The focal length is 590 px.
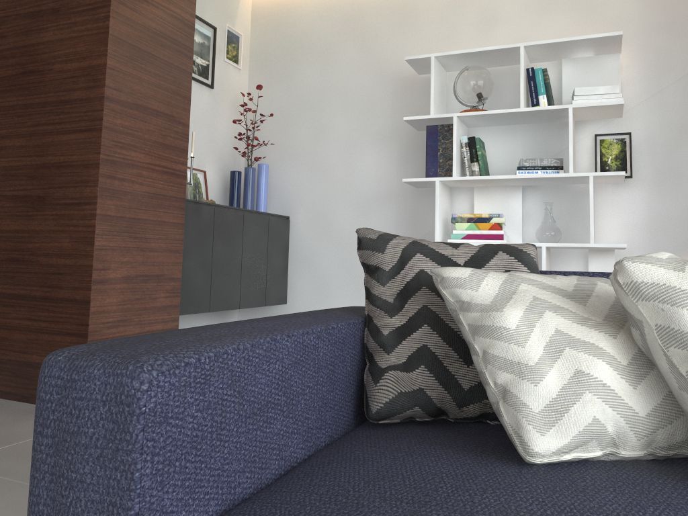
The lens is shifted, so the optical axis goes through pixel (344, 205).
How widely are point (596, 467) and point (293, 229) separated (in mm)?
3205

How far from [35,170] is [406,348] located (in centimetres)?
209

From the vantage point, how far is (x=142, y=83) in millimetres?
2657

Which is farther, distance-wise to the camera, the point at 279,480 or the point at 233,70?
the point at 233,70

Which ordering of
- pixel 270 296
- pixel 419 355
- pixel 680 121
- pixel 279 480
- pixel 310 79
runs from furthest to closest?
pixel 310 79
pixel 270 296
pixel 680 121
pixel 419 355
pixel 279 480

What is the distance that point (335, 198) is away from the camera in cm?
388

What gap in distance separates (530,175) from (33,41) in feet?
8.13

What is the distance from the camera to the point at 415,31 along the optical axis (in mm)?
3777

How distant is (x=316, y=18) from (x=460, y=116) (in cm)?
140

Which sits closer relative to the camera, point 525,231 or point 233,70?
point 525,231

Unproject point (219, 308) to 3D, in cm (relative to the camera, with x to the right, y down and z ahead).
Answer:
(-68, 56, 323)

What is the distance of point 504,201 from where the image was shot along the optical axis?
3.42 metres

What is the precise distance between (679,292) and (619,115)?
2.53 metres

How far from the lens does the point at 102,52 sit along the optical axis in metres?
2.49

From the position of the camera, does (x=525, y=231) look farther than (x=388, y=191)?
No

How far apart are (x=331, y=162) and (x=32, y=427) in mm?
2343

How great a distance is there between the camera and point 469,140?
3.35 m

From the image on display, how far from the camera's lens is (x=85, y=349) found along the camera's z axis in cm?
73

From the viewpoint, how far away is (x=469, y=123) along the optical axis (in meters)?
3.45

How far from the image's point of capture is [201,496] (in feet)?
2.36

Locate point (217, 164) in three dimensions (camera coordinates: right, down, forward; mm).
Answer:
(-832, -263, 3900)

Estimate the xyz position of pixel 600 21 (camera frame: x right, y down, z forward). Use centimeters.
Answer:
(144, -103, 334)

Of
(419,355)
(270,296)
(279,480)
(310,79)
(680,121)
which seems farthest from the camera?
(310,79)
